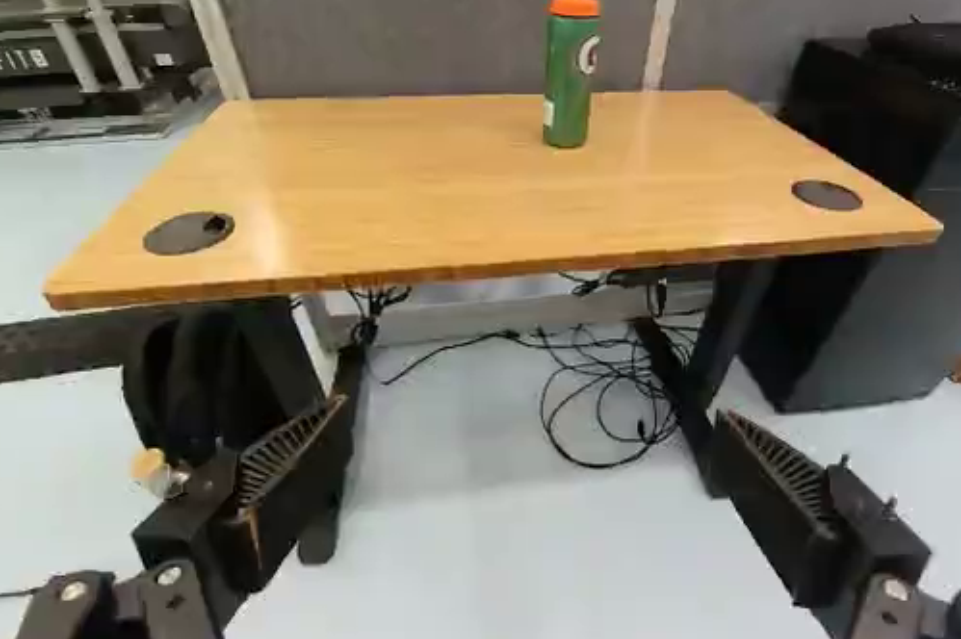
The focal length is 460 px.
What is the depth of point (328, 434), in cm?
16.3
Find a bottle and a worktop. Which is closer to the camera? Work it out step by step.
Bottle: pixel (572, 81), depth: about 66.9 cm
Worktop: pixel (455, 199), depth: about 59.1 cm
Comparison: 59.1 < 66.9
Answer: worktop
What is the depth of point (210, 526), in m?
0.11
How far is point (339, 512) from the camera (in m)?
0.94
